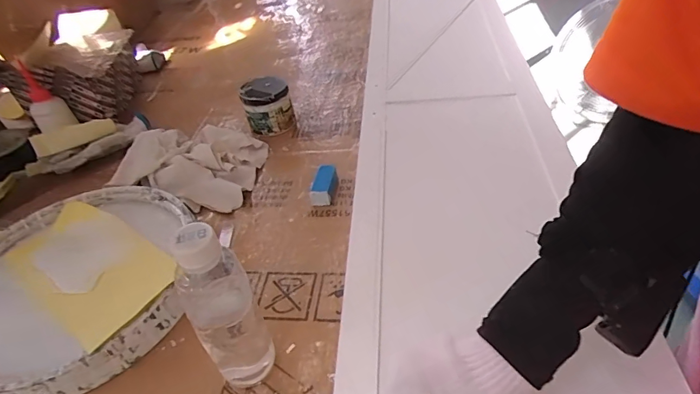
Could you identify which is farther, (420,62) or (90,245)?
(420,62)

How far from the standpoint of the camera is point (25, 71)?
0.670 m

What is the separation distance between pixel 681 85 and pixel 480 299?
381mm

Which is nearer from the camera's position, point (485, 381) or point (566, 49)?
point (485, 381)

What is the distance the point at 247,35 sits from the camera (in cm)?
108.2

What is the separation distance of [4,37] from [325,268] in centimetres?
89.2

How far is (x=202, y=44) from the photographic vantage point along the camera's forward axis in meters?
1.063

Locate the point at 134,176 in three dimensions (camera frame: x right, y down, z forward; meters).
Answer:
(-0.313, -0.030, 0.624)

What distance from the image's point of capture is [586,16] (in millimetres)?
1554

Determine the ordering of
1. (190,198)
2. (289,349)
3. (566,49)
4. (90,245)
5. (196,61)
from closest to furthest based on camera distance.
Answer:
1. (289,349)
2. (90,245)
3. (190,198)
4. (196,61)
5. (566,49)

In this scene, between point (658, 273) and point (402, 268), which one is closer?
point (658, 273)

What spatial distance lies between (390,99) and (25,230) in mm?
571

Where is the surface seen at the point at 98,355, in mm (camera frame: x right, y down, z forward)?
(-241, 152, 413)

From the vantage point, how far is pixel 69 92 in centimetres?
72.2

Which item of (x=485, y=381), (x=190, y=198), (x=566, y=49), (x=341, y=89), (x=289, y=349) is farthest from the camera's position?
(x=566, y=49)

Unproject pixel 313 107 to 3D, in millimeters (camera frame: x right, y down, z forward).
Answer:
(-67, -164, 790)

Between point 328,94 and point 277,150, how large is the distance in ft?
0.602

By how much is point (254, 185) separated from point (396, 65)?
1.274 ft

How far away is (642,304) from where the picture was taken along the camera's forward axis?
1.053 ft

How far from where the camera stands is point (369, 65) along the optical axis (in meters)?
0.852

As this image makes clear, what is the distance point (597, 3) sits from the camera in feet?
5.117

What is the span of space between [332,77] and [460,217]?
40.5 cm

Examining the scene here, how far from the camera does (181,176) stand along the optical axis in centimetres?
63.4
